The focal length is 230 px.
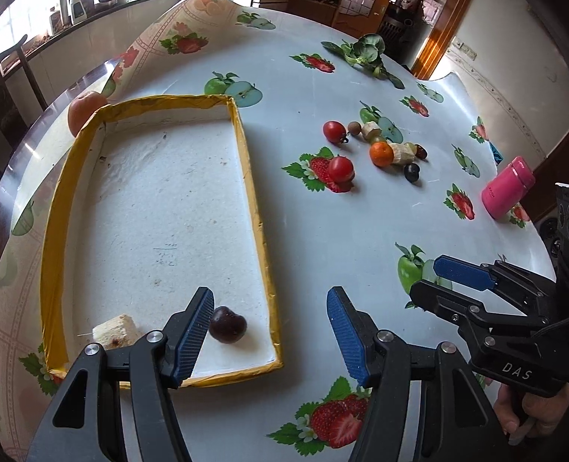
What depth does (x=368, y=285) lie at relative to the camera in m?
0.211

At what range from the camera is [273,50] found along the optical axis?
0.342 metres

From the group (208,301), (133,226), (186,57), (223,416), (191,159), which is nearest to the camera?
(208,301)

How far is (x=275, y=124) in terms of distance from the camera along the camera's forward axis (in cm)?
29.3

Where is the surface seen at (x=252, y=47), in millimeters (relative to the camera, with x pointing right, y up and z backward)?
(-54, 351, -333)

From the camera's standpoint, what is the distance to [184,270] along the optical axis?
0.593 ft

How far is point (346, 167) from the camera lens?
250 millimetres

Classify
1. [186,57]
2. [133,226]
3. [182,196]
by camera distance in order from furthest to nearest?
1. [186,57]
2. [182,196]
3. [133,226]

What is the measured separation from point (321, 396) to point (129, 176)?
290 millimetres

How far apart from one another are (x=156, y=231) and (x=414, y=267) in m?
0.274

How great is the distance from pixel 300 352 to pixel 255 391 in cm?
4.9

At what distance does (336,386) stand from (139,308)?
179 millimetres

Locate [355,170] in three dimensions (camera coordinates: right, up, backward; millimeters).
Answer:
(95, 80, -287)

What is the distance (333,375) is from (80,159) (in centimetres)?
33.3

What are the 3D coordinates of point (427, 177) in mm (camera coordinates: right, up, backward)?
(237, 87, -320)

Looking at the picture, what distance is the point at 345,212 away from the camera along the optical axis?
0.250 m

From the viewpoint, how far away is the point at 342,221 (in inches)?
9.57

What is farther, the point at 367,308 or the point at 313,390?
the point at 367,308

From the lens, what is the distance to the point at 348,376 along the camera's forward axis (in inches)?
6.50

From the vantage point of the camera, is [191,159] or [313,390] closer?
[313,390]

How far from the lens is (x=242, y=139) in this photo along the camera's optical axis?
21.6cm

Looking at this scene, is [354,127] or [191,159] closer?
[191,159]

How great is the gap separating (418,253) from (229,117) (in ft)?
0.962
